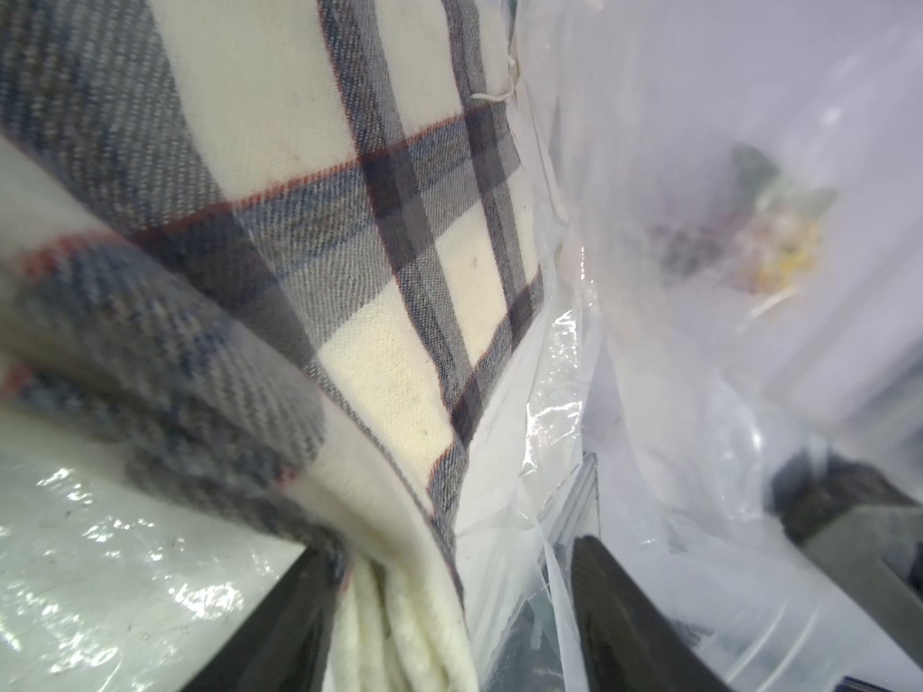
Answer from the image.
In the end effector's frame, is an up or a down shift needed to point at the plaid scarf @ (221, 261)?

Up

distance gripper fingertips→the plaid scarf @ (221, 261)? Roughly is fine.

Roughly 10 centimeters

